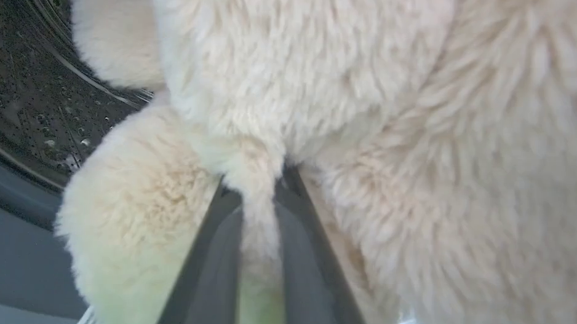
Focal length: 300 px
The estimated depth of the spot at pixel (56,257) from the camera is 15.7 cm.
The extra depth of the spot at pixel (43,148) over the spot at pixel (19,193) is 2.7 cm.
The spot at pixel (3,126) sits 15.9 cm from the camera.
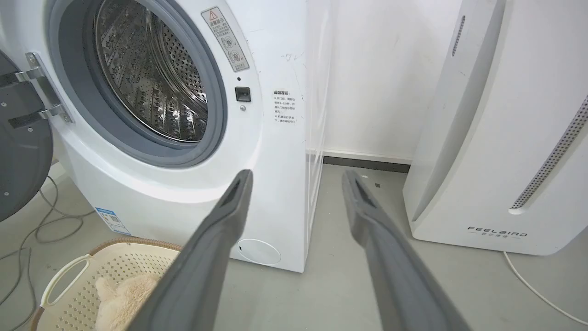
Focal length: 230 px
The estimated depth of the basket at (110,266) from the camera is 53.8 cm.
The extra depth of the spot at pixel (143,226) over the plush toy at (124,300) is 18.2 cm.
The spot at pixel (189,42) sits 30.7 cm from the camera.
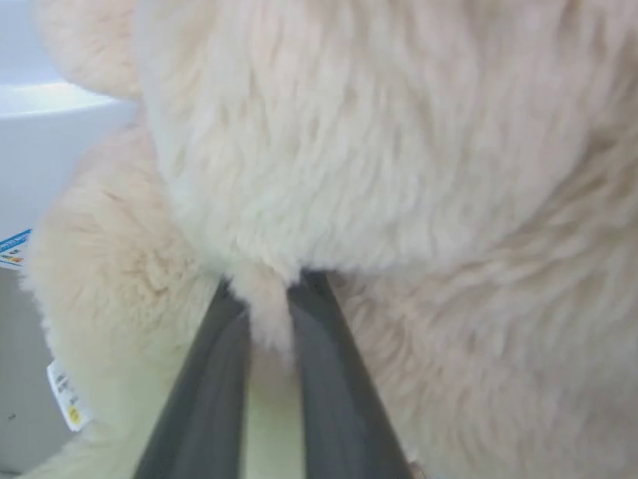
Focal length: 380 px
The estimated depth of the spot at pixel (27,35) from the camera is 20.7 cm.
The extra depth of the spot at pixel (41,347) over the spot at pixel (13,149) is 20.1 cm.
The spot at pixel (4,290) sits 48.7 cm from the camera.
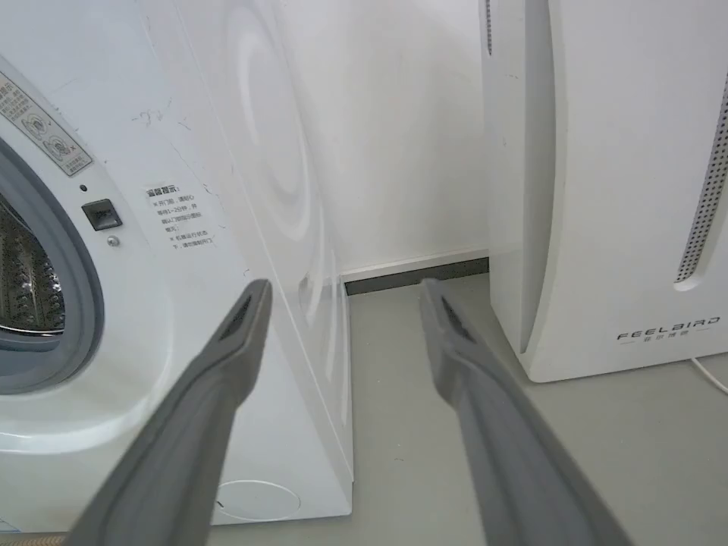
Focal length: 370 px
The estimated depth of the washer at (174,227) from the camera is 25.2 cm.
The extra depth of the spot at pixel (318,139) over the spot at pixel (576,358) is 13.5 cm.
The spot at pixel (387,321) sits 84.4 cm from the camera.
